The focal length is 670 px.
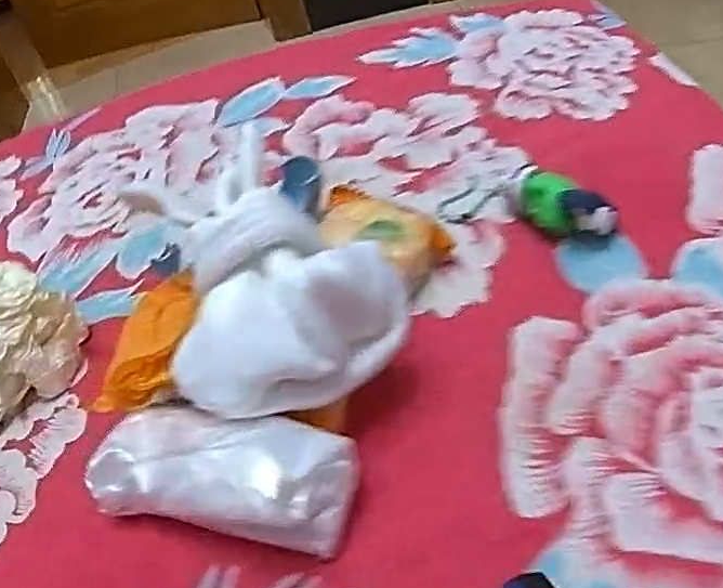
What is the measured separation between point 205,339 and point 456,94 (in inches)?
8.62

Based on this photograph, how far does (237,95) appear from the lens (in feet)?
1.194

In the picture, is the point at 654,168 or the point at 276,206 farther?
the point at 654,168

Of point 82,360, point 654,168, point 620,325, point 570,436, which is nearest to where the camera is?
point 570,436

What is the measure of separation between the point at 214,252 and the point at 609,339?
0.414ft

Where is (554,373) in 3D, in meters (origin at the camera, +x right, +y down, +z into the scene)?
(0.060, 0.023, 0.199)

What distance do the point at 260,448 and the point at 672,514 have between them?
113 mm

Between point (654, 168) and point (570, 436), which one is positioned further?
point (654, 168)

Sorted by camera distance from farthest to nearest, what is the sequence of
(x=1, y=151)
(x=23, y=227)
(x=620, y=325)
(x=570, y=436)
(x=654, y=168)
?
(x=1, y=151), (x=23, y=227), (x=654, y=168), (x=620, y=325), (x=570, y=436)

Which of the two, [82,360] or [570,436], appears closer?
[570,436]

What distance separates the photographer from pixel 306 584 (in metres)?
0.161

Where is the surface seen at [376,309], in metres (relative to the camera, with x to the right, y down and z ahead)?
(0.004, 0.004, 0.169)

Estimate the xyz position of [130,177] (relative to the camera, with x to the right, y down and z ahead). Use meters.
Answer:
(-0.116, -0.063, 0.325)

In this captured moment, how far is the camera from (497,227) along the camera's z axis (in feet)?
0.817

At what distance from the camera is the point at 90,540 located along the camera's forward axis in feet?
0.585

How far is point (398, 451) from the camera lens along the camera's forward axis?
0.615 ft

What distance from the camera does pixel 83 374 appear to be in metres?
0.230

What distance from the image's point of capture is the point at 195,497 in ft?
0.509

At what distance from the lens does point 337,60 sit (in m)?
0.374

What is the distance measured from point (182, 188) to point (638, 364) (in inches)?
8.33

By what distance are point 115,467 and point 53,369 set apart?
7.1 cm

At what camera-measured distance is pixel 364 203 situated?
23.7 centimetres

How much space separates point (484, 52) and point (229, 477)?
0.952ft
